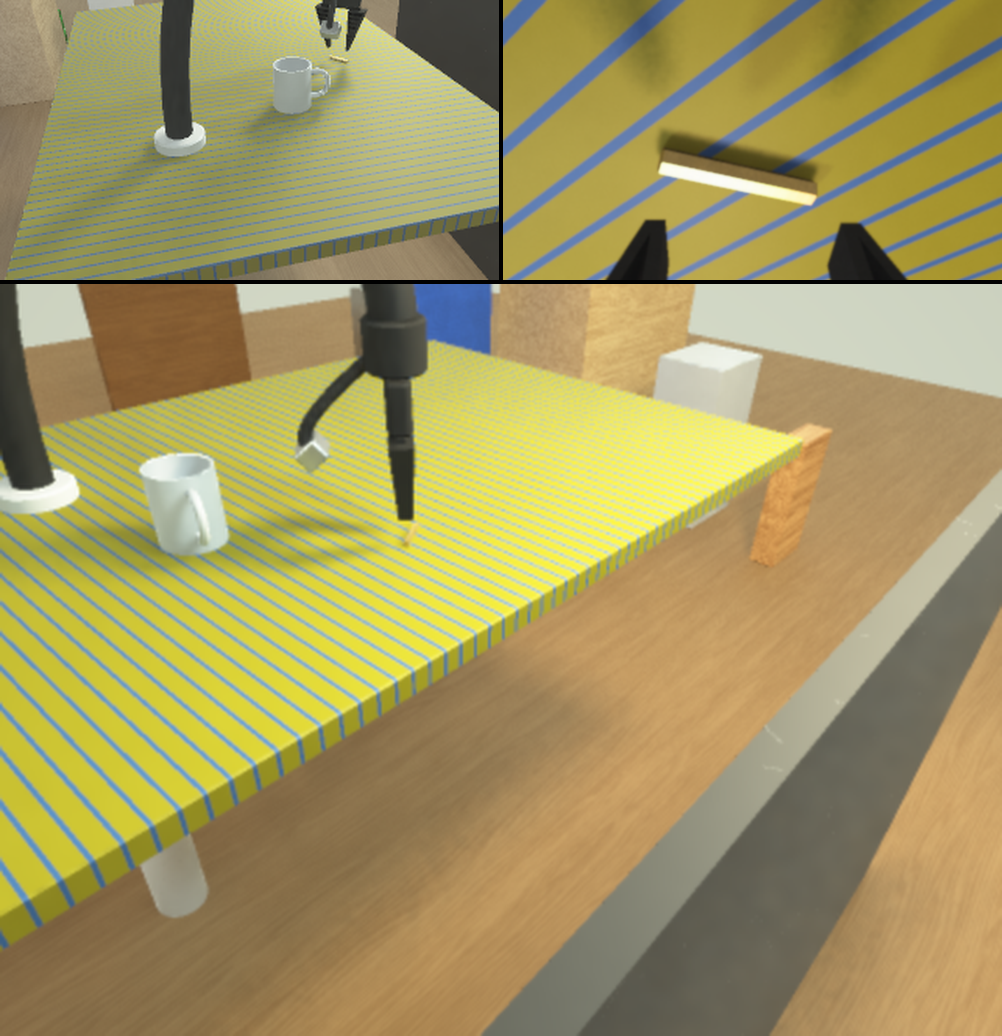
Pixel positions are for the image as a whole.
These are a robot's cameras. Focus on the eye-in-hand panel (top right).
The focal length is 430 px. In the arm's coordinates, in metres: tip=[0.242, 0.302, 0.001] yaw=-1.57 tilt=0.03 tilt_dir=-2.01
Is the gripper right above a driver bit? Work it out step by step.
Driver bit: pixel (735, 175)
Spot straight below the gripper: (741, 154)
Error right in the image: about -0.002 m
Error up in the image: about -0.002 m
Image right, in the arm's axes = (cos(yaw), sin(yaw)) = (cos(-1.57), sin(-1.57)) = (0.001, -1.000)
Image up, in the arm's axes = (-sin(yaw), cos(yaw)) = (1.000, 0.001)
Move = error right * image right + error up * image up = -0.002 * (0.001, -1.000) + (-0.002) * (1.000, 0.001) = (-0.002, 0.002) m
Goal = tip + move = (0.242, 0.302) + (-0.002, 0.002) = (0.240, 0.304) m
Distance to move = sqrt((-0.002)^2 + 0.002^2) = 0.003 m
Lined up (within 0.02 m)? 0.003 < 0.02, so yes
